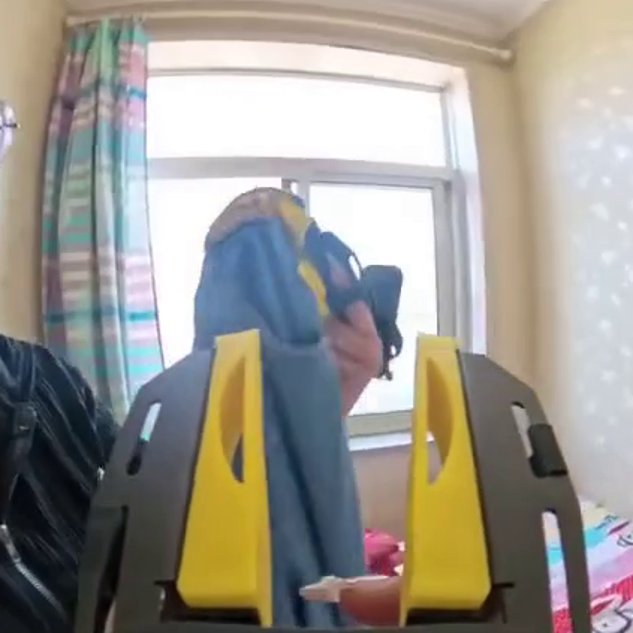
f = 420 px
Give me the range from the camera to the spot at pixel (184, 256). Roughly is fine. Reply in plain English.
That's 6 feet.
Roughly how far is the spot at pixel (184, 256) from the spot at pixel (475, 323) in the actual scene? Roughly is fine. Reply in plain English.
Approximately 5 feet.
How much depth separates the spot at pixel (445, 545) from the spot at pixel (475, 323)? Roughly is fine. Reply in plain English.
Looks like 6 feet.
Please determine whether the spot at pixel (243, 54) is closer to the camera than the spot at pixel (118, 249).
no
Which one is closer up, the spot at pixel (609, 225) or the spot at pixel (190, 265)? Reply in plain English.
The spot at pixel (609, 225) is in front.
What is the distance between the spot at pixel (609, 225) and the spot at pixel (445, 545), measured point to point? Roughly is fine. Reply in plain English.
I get 6 feet.
